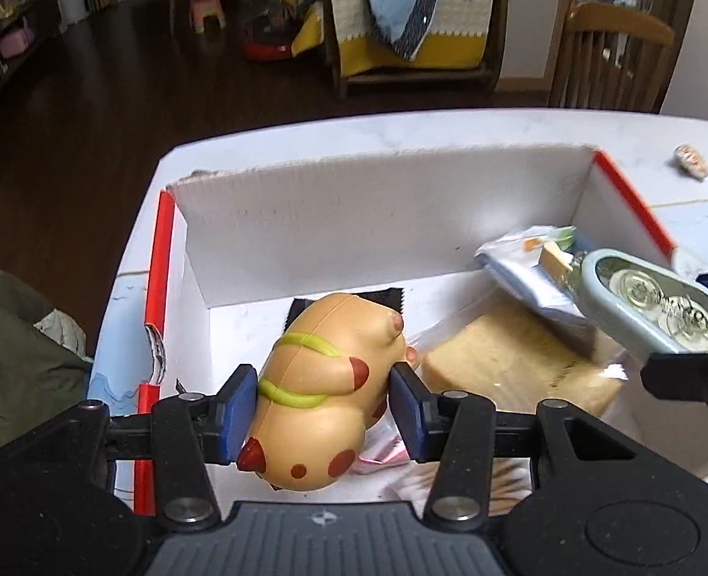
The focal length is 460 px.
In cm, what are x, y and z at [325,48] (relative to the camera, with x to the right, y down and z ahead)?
(-10.7, -101.3, 175.5)

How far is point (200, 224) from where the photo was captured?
0.851 feet

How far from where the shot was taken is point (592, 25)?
2.904 feet

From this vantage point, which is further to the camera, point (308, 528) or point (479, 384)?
point (479, 384)

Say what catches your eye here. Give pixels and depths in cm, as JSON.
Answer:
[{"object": "white cardboard box", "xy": [377, 225], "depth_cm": 29.0}, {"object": "brown block", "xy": [517, 372], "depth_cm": 24.6}]

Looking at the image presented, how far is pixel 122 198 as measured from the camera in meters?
1.502

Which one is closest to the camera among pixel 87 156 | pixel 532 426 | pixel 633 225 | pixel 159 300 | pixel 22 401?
pixel 532 426

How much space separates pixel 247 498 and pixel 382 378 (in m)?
0.137

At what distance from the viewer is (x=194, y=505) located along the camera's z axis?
6.1 cm

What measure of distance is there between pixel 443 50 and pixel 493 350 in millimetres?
1807

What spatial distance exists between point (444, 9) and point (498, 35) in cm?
33.3

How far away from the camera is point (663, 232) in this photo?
0.221 metres

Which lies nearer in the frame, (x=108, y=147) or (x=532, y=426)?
(x=532, y=426)

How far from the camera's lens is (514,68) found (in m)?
1.958

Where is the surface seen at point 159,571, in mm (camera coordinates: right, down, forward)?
(-24, 37, 47)

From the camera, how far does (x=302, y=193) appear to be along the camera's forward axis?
261 millimetres

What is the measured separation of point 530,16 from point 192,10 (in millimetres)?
2175

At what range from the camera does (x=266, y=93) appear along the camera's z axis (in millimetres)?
1953
